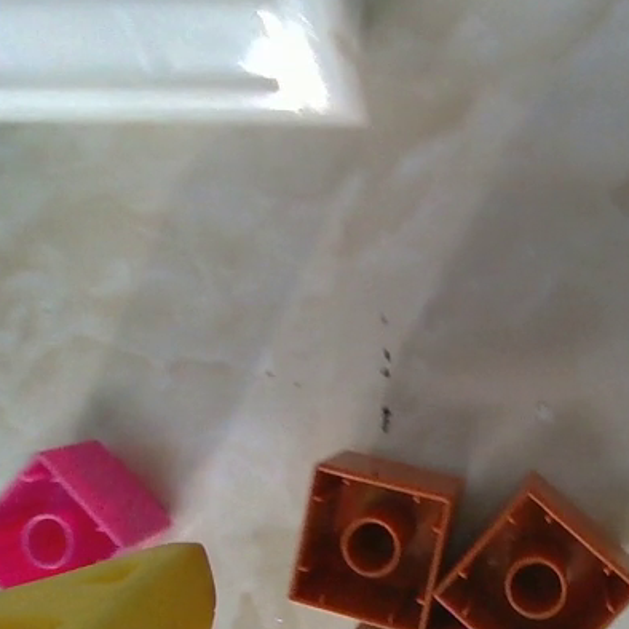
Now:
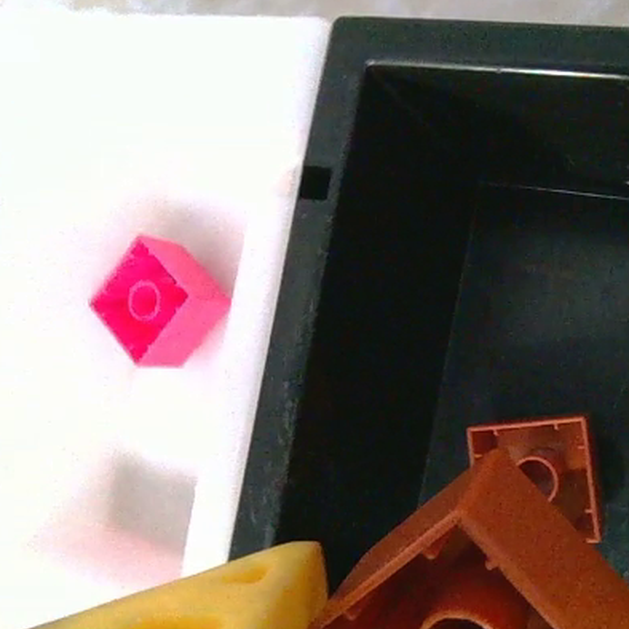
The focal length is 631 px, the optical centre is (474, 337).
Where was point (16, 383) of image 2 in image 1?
out of view
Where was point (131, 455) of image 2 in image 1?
out of view
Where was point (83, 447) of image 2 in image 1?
out of view
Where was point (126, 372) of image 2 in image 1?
out of view
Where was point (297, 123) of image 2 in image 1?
out of view
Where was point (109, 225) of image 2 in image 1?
out of view
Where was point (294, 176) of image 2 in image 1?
out of view
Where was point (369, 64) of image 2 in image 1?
out of view
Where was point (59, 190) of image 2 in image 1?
out of view
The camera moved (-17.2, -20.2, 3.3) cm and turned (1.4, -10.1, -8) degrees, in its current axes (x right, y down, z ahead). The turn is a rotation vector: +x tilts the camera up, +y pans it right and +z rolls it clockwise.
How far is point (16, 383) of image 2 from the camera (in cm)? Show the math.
In image 1: out of view, so can't triangulate
Depth by eye: about 25.4 cm
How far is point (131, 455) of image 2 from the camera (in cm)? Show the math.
In image 1: out of view, so can't triangulate
Depth by eye: about 23.2 cm
